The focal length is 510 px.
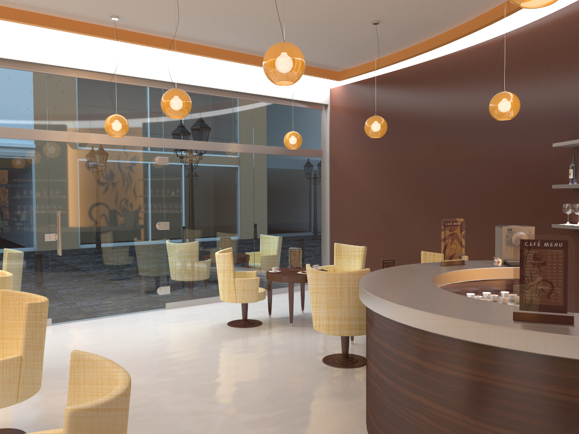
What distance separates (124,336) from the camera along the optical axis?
6.34m

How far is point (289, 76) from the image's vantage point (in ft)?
11.4

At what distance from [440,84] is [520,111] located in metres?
1.54

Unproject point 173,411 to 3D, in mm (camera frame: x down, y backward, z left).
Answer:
(1555, -4078, 925)

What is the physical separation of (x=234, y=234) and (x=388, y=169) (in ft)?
9.22

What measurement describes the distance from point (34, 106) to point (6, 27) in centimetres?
99

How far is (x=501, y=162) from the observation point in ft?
21.7

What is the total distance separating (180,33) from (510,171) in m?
4.77

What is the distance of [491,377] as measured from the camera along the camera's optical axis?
7.95ft

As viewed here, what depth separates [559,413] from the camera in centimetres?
224

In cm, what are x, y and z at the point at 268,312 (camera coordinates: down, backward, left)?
(137, -730, 30)

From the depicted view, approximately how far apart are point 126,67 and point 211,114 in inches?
60.1

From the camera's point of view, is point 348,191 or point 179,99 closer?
point 179,99

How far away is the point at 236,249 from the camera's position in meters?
8.63

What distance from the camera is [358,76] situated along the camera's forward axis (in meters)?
9.08

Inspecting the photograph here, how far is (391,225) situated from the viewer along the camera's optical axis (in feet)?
27.9

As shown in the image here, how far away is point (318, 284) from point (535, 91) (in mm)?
3559

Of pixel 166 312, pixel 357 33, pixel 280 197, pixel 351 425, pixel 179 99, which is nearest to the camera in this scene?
pixel 351 425

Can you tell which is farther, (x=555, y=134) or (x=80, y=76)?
(x=80, y=76)

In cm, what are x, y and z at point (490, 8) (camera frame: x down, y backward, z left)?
(-253, -621, -245)

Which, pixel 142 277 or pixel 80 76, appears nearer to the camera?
pixel 80 76

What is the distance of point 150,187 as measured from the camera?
7.70 meters

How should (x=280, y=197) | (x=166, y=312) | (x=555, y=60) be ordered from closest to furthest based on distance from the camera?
(x=555, y=60)
(x=166, y=312)
(x=280, y=197)
